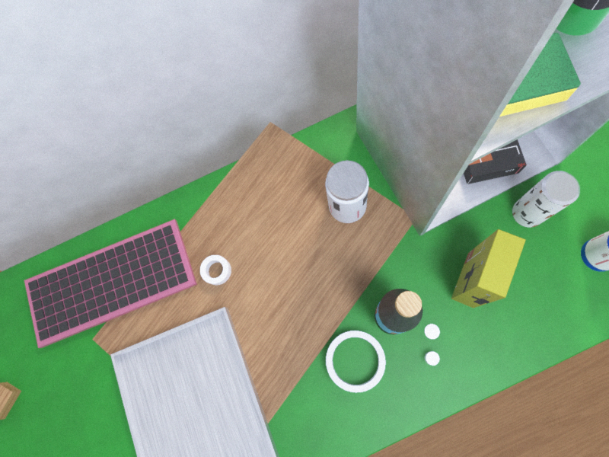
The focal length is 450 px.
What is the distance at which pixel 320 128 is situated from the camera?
0.860 meters

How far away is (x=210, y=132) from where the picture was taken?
45.86 inches

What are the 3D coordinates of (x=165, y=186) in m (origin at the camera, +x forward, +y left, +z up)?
(1.316, 0.409, 0.122)

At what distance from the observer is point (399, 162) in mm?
690

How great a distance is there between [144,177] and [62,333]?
53.9 centimetres

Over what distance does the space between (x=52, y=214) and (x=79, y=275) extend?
47.1 centimetres

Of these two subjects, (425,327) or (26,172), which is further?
(26,172)

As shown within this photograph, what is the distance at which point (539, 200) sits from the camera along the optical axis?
0.673m

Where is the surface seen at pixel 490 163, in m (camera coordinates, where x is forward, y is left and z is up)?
(0.759, -0.316, 0.111)

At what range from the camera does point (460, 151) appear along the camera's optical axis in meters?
0.469

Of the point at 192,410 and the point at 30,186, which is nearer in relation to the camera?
the point at 192,410

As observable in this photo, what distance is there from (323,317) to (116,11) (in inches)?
24.16

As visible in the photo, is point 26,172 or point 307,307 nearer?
point 307,307

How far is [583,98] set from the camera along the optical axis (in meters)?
0.486

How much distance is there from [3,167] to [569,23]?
103.8cm

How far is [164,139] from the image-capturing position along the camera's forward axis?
1.105 meters

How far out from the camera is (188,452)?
0.730 m

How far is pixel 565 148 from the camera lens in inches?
29.39

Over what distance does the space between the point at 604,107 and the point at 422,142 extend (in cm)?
29.0

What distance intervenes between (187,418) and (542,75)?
2.321 ft

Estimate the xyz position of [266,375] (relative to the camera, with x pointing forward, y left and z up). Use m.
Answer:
(0.752, 0.063, -0.248)
